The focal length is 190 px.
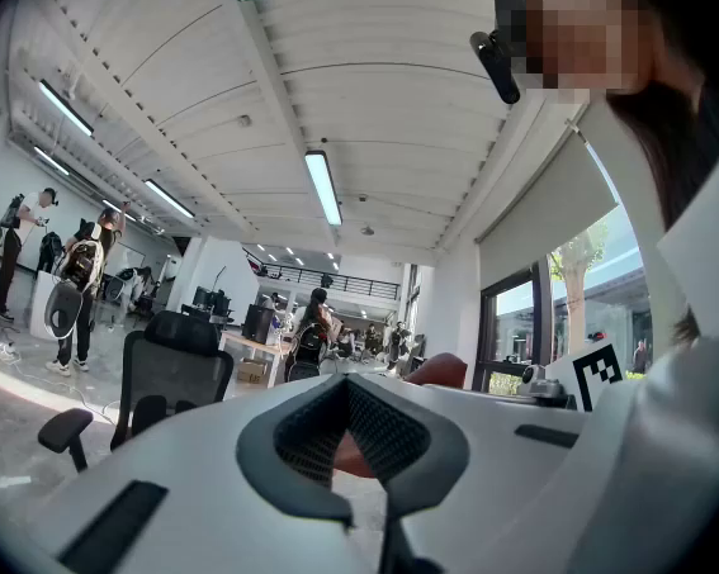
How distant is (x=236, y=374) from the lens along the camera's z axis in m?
2.876

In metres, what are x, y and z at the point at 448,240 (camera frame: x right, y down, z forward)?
(1.448, -0.755, 2.945)

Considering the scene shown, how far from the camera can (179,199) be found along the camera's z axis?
118.42 inches

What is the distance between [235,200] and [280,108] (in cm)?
245.0

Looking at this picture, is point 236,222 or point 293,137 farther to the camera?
point 236,222

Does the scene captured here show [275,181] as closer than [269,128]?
No

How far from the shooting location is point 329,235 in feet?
11.392

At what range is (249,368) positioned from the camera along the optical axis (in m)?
2.845

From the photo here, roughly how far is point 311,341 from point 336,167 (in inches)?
81.53

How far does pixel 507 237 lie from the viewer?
71.53 inches

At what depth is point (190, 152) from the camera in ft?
5.955

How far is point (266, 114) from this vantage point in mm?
1418

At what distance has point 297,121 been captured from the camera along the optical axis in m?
1.505

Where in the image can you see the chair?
(173, 378)

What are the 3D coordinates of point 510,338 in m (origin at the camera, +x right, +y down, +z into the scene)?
(1.741, 0.601, 1.888)

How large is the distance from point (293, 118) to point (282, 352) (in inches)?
109.23

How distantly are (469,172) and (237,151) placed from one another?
287.4cm

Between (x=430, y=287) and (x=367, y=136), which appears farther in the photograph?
(x=430, y=287)
